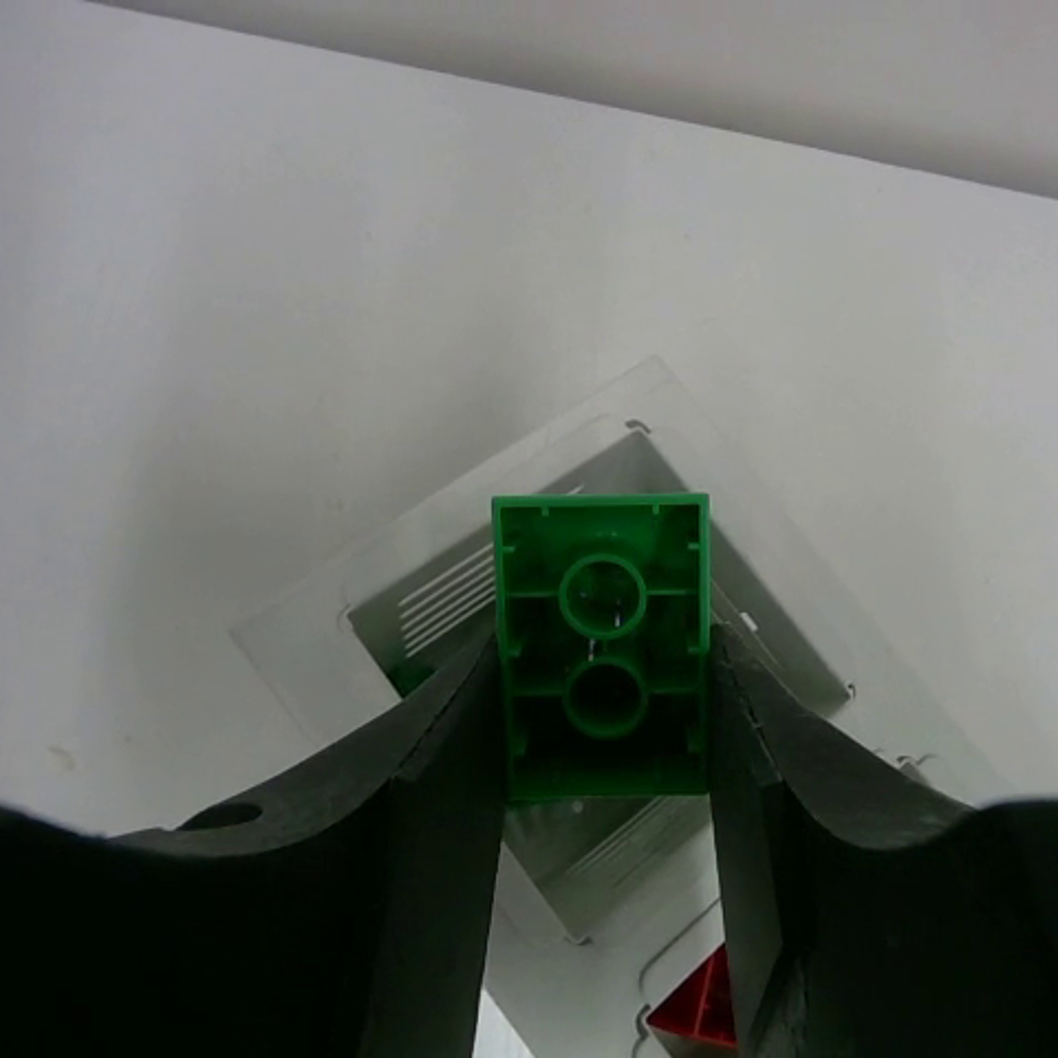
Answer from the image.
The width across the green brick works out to 1.2 in.
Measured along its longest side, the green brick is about 1.8 in.
